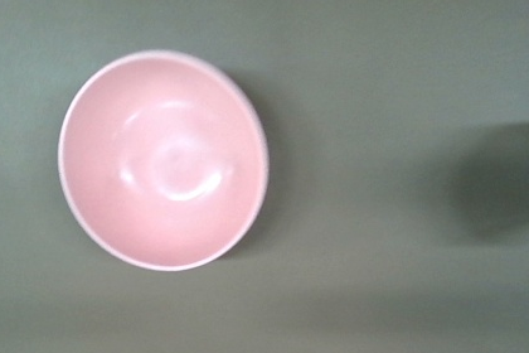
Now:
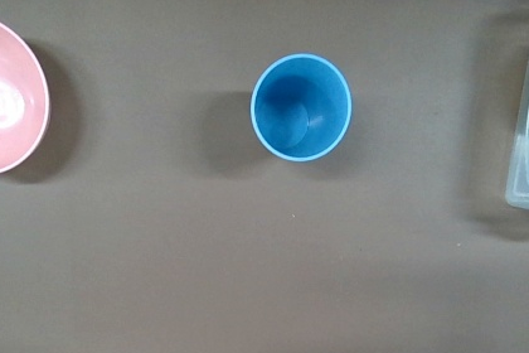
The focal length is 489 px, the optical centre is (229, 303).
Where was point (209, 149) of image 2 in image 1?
[469, 206]
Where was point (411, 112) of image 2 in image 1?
out of view
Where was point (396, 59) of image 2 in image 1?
out of view
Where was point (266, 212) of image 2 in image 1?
out of view
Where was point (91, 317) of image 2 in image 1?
out of view
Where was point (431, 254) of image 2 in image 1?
out of view
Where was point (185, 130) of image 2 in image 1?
[437, 182]
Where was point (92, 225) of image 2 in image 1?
[298, 308]
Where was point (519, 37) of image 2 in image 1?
out of view
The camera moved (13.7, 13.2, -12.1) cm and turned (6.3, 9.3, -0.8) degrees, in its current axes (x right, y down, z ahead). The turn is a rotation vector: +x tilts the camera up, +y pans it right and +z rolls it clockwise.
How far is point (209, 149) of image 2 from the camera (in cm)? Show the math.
In image 1: (469, 206)
Lens distortion: small
Without the rotation = (469, 206) rotated by (-6.3, -9.3, 0.8) degrees = (375, 268)
Shift in x = 375 − 209 = 166 px
Pixels from centre = 375 − 229 = 146 px
Depth = (focal length × move right − pixels from centre × move ahead) ÷ shift = (489 × 13.7 − 146 × (-12.1)) ÷ 166 = (6699.3 − (-1766.6)) ÷ 166 = 8465.9 ÷ 166 = 51.0 cm
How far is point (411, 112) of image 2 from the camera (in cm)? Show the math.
In image 1: out of view, so can't triangulate
Estimated depth ≈ 50.6 cm
